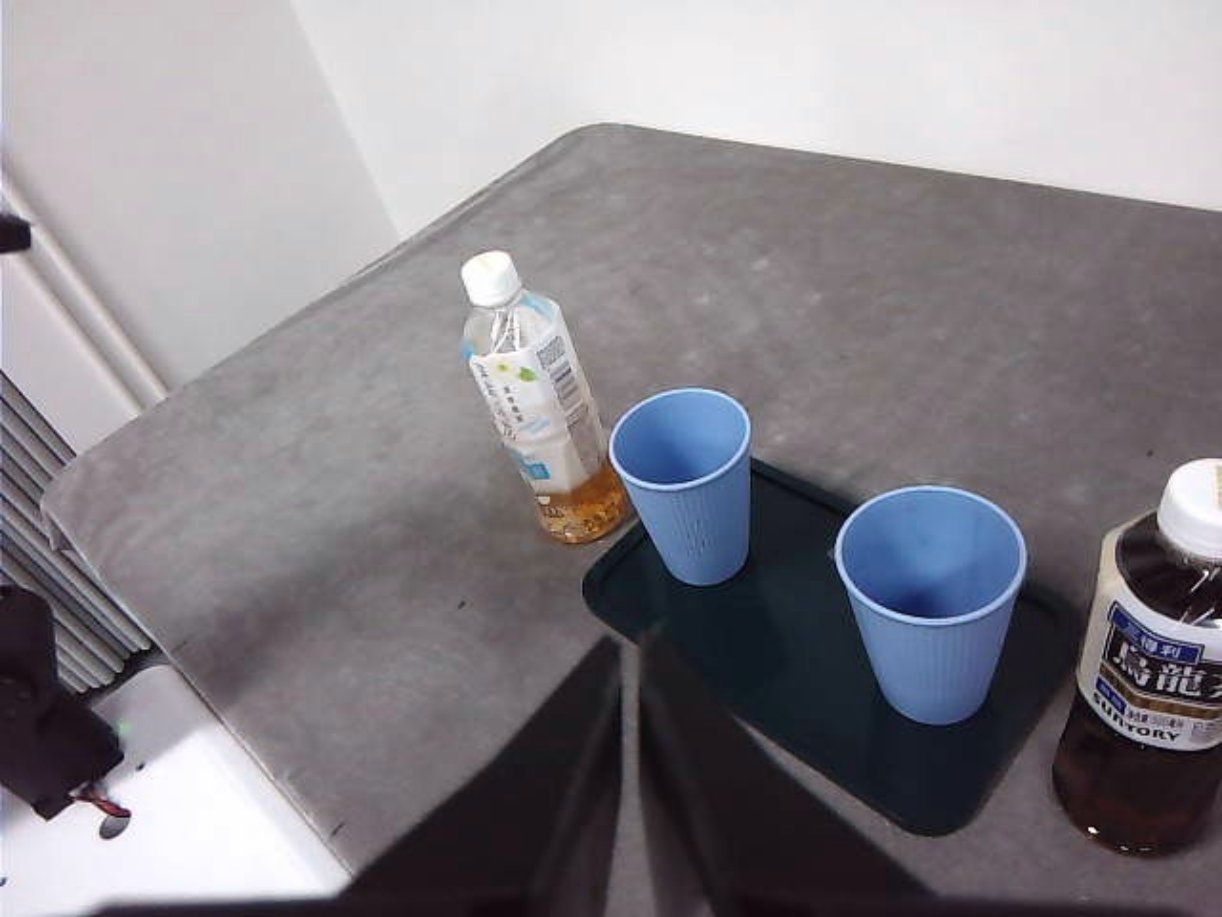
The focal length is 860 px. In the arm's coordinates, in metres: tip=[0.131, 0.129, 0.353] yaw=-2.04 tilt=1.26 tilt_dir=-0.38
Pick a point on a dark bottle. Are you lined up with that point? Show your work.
Dark bottle: at (1165, 669)
Where the gripper would land if it went straight down: below the image
Offset right in the image ≈ 0.145 m
Offset up in the image ≈ 0.110 m
Image right, in the arm's axes = (cos(yaw), sin(yaw)) = (cos(-2.04), sin(-2.04)) = (-0.452, -0.892)
Image up, in the arm's axes = (-sin(yaw), cos(yaw)) = (0.892, -0.452)
Move = offset right * image right + offset up * image up = 0.145 * (-0.452, -0.892) + 0.110 * (0.892, -0.452) = (0.033, -0.179) m
Goal = tip + move = (0.131, 0.129) + (0.033, -0.179) = (0.164, -0.050) m
Distance to move = sqrt(0.033^2 + (-0.179)^2) = 0.182 m
Lined up (within 0.02 m)? 0.182 >= 0.02, so no
